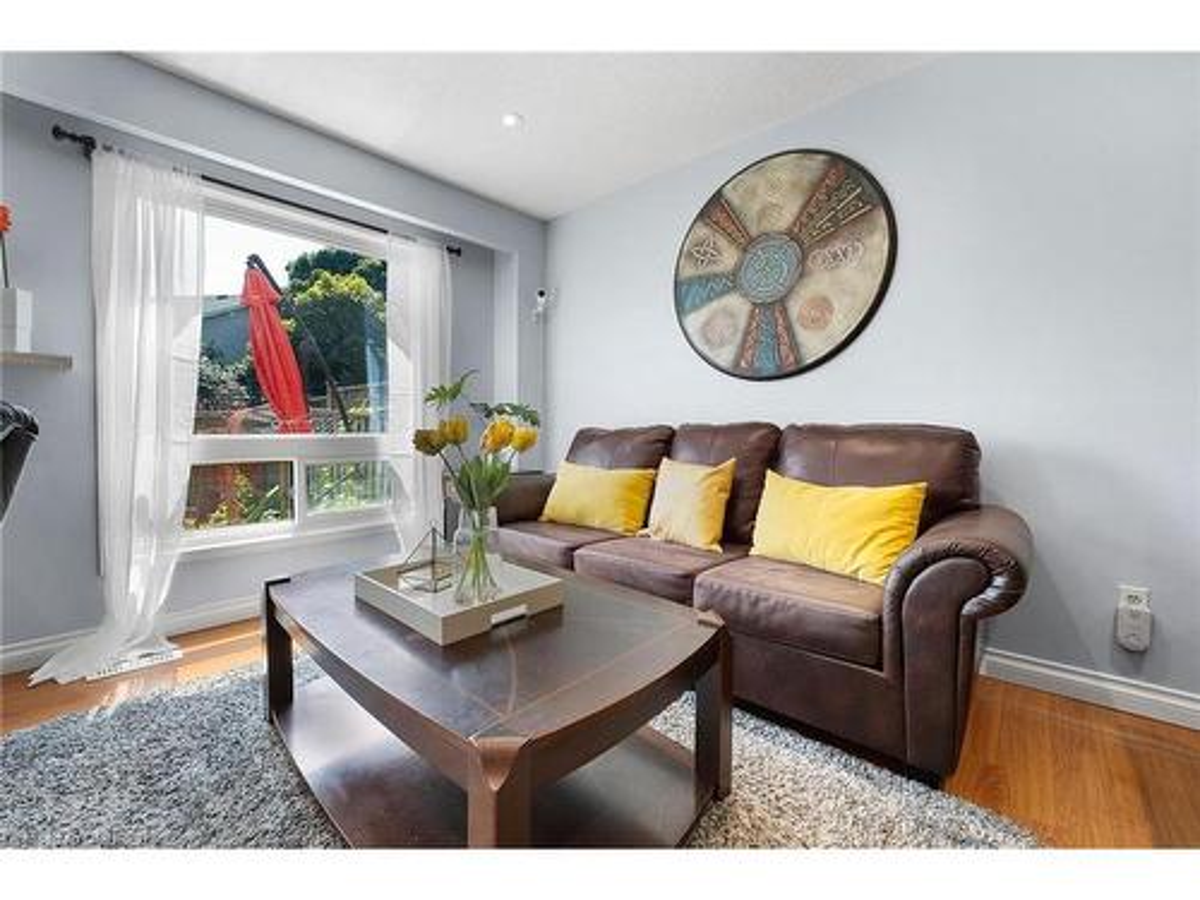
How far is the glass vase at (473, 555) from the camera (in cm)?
127.0
